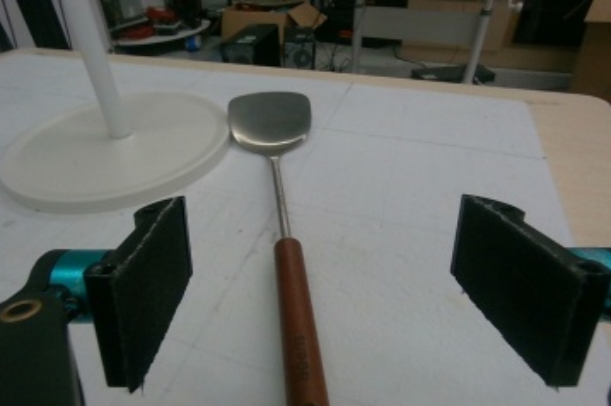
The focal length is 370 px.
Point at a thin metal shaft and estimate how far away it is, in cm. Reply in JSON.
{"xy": [273, 157], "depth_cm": 32.8}
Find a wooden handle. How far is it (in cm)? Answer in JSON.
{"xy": [314, 393], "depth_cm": 15.4}
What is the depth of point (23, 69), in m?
0.569
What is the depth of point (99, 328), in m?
0.064
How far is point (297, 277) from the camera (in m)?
0.204
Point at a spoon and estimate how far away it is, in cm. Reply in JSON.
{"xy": [268, 115], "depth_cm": 37.1}
